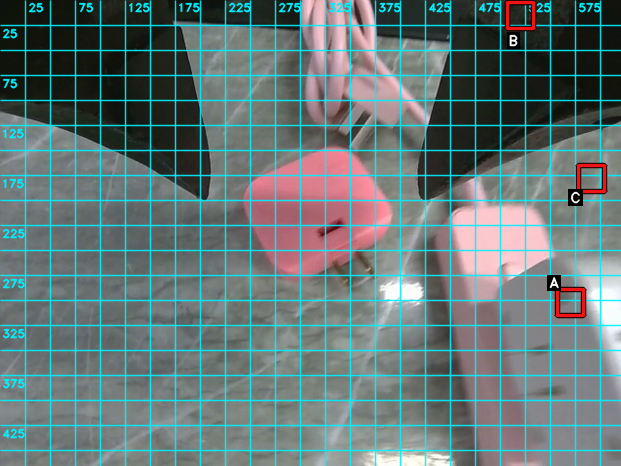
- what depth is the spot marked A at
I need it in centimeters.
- Approximately 10.7cm
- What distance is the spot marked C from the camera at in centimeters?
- Approximately 21.8cm
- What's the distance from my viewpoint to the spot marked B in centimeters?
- Approximately 8.5cm
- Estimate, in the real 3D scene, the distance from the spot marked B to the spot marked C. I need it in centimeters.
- Approximately 17.8cm
